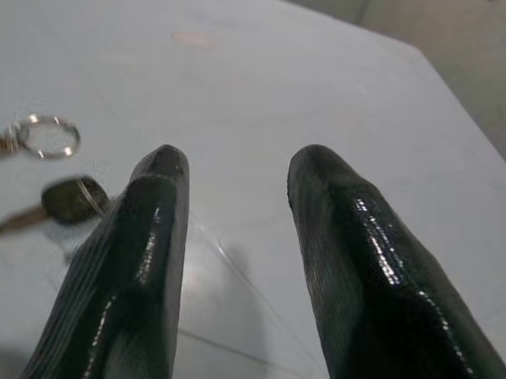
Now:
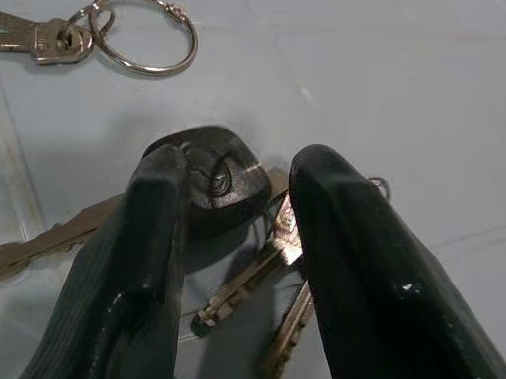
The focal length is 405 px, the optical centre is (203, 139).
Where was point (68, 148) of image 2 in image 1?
[4, 195]
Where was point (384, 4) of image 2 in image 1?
[214, 104]
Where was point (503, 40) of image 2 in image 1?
[303, 114]
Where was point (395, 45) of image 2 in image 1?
[217, 126]
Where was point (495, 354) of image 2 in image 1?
on the gripper
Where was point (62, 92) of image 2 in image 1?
[2, 171]
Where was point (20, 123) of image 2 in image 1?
out of view
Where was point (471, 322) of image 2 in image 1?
on the gripper
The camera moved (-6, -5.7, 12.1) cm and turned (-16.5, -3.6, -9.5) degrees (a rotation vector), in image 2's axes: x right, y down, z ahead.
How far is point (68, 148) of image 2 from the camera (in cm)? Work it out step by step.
In image 1: (4, 195)
Lens distortion: small
Without the rotation = (4, 195) rotated by (16.5, 3.6, 9.5) degrees = (36, 47)
Parallax in y = 47 − 148 = -101 px
Pixels from centre = 47 − 139 = -92 px
Depth = (focal length × move down − pixels from centre × move ahead) ÷ parallax = (405 × (-5.7) − (-92) × 12.1) ÷ (-101) = (-2308.5 − (-1113.2)) ÷ (-101) = -1195.3 ÷ (-101) = 11.8 cm
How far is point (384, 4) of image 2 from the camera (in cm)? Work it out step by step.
In image 1: (214, 104)
Lens distortion: small
Without the rotation = (214, 104) rotated by (16.5, 3.6, 9.5) degrees = (258, -15)
Parallax in x = 258 − 384 = -126 px
Pixels from centre = 258 − 203 = 55 px
Depth = (focal length × move right − pixels from centre × move ahead) ÷ parallax = (405 × (-6) − 55 × 12.1) ÷ (-126) = (-2430 − 665.5) ÷ (-126) = -3095.5 ÷ (-126) = 24.6 cm
